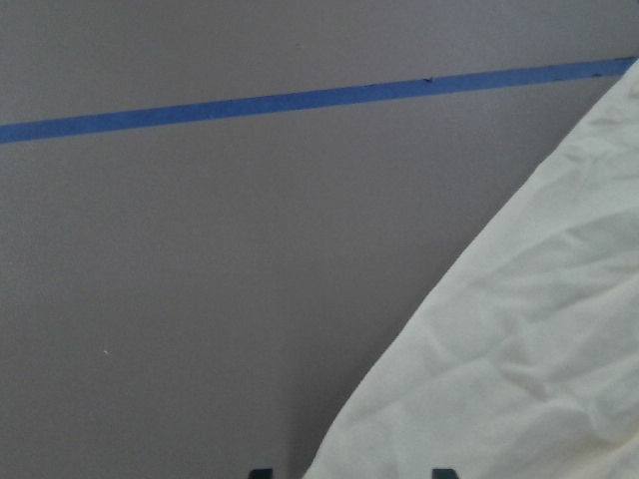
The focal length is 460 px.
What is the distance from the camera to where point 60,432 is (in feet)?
0.557

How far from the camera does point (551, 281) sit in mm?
191

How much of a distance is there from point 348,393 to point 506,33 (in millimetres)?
199

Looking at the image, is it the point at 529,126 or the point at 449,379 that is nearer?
the point at 449,379

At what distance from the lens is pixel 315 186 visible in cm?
20.8

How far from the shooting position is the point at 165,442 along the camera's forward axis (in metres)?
0.170

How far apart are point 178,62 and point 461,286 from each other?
6.75 inches

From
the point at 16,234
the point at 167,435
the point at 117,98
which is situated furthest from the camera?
the point at 117,98

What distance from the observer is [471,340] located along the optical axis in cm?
18.2

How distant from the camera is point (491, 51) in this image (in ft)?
0.782

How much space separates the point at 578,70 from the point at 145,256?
22.9cm

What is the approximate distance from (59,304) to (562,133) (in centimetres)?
23.7

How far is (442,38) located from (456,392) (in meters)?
0.175

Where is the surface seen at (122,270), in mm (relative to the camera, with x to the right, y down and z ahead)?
(-82, 12, 192)

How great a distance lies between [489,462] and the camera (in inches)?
6.58

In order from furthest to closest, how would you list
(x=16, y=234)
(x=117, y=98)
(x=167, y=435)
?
1. (x=117, y=98)
2. (x=16, y=234)
3. (x=167, y=435)

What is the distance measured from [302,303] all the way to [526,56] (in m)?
0.172

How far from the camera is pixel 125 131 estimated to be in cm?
21.5

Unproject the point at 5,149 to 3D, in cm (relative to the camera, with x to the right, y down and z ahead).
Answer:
(-14.2, -4.2, 20.9)

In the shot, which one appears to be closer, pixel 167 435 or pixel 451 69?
pixel 167 435

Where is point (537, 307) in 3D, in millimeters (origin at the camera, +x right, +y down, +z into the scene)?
(88, 26, 187)

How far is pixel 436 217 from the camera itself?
20.5 cm

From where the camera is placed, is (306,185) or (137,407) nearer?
(137,407)
